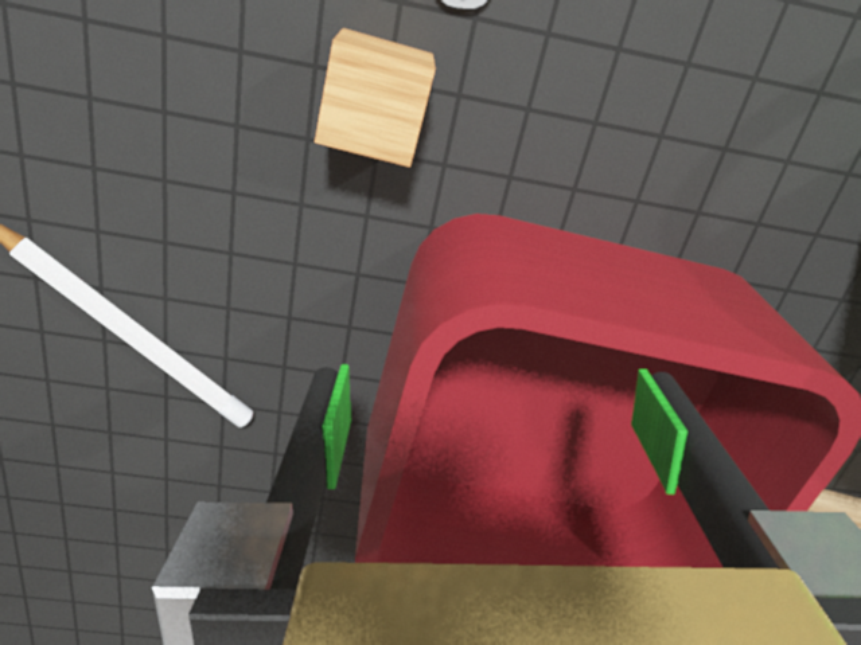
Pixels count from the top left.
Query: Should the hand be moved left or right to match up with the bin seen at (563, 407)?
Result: Right
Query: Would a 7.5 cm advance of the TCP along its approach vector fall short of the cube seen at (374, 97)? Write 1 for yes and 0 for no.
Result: 0
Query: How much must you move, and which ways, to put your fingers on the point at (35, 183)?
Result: Left by 15.1 cm, up by 4.7 cm, forward by 6.1 cm
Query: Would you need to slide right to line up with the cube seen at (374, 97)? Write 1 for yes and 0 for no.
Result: 0
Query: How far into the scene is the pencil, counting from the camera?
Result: 23.8 cm
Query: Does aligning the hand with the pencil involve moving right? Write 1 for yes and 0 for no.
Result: 0
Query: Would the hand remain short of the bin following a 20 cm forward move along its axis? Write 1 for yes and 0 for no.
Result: 0
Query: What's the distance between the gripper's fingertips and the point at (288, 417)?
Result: 12.0 cm
